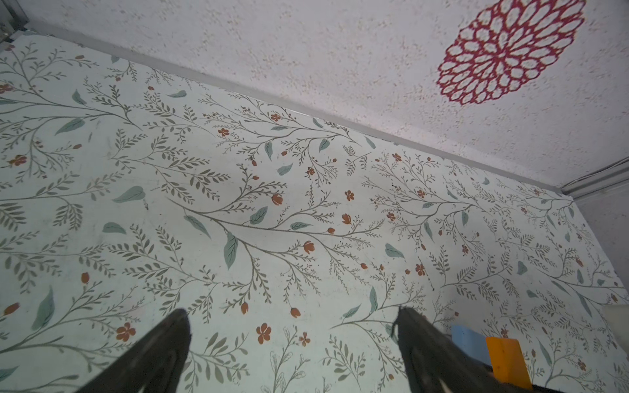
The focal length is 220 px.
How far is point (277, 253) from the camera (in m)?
0.276
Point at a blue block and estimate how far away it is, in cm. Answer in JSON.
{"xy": [470, 341], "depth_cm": 26.3}
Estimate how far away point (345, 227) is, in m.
0.320
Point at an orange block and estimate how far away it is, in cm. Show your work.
Location: (509, 370)
Edges: (493, 368), (524, 359)
Size in the image = √((524 - 493)² + (368 - 359)²) = 32 px
Physical size ≈ 3.3 cm
Depth = focal length × physical size / size in the image = 220 × 3.3 / 32 = 22.7 cm
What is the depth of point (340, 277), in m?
0.285
